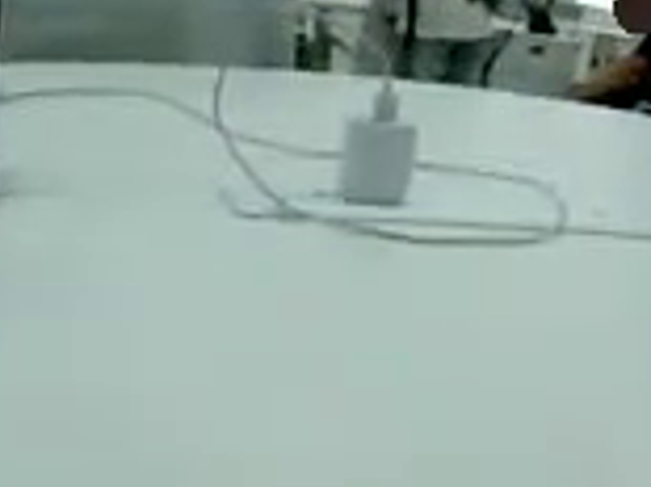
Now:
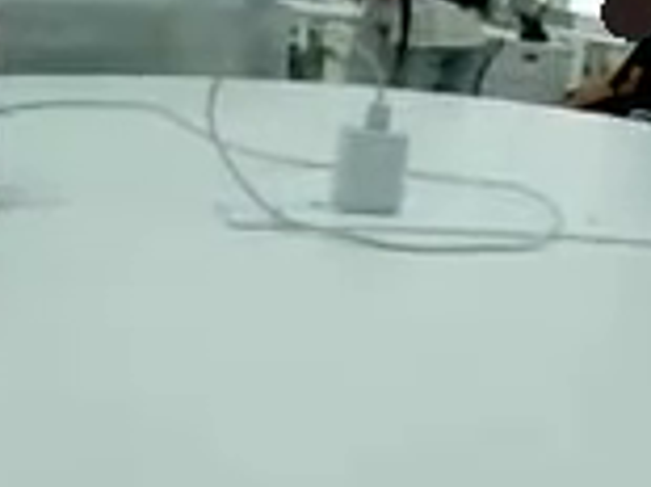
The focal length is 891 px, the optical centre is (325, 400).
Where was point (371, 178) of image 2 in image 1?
[378, 169]
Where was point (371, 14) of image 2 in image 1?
[378, 4]
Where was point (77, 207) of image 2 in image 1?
[84, 197]
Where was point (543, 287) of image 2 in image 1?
[550, 281]
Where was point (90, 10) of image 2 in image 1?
out of view
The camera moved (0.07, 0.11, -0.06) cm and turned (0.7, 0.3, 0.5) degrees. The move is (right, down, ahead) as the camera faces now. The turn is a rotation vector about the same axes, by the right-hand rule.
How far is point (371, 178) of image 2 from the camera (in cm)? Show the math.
In image 1: (378, 169)
Lens distortion: too large to triangulate
Estimated depth ≈ 53.5 cm
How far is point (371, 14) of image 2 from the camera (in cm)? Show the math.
In image 1: (378, 4)
Lens distortion: too large to triangulate
Estimated depth ≈ 287.8 cm
